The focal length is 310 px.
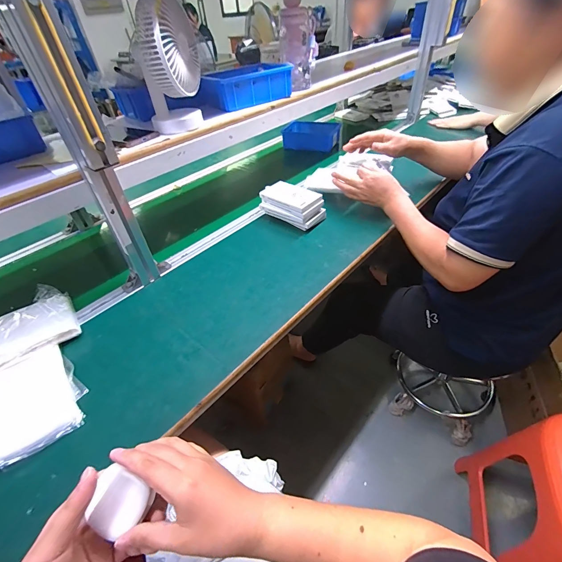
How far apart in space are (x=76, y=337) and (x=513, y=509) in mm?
1251

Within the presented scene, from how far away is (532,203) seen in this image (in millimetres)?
481

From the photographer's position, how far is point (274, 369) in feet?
3.338

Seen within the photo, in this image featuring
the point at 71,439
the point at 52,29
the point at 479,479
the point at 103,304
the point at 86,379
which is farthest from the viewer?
the point at 479,479

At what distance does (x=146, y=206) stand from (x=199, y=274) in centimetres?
43.1

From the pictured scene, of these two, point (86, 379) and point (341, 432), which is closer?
point (86, 379)

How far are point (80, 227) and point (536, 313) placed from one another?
3.670 ft

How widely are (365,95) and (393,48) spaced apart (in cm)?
20.3

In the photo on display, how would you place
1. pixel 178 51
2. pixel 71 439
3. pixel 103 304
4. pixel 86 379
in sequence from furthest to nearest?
pixel 103 304, pixel 178 51, pixel 86 379, pixel 71 439

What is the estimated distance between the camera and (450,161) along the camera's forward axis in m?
0.825

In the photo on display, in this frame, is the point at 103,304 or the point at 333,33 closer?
the point at 103,304

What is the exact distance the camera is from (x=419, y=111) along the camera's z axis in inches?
49.73

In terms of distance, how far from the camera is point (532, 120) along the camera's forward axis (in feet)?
1.578

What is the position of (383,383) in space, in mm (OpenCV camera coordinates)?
(408, 412, 1205)

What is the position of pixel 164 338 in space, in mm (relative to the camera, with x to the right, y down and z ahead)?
(-203, 101, 528)

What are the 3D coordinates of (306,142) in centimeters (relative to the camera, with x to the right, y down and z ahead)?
(9.6, -53.6, 120.5)

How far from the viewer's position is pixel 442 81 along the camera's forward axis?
1217mm

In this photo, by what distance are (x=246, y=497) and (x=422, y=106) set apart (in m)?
1.526

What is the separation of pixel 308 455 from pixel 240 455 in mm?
659

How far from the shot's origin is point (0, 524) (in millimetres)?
347

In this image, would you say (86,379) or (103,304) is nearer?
(86,379)

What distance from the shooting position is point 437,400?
1166 mm

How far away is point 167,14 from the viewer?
1.669ft
